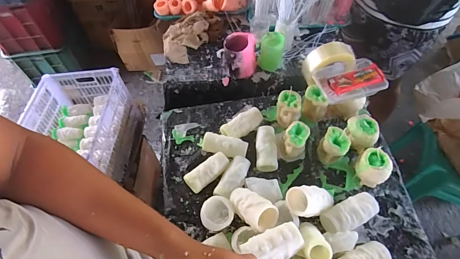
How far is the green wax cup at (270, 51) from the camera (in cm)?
91.5
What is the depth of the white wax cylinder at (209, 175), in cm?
75.4
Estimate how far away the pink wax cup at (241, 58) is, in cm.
89.3
